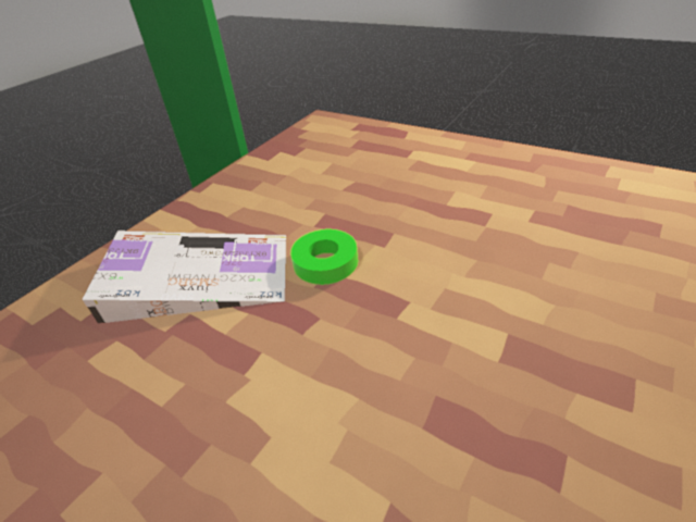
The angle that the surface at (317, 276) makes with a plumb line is 0 degrees.
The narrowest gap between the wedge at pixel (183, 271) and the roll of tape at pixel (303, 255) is 0.9 cm.
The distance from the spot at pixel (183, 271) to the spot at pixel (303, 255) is 12.4 cm.
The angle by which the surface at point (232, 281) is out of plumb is 80 degrees.
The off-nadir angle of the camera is 50 degrees.
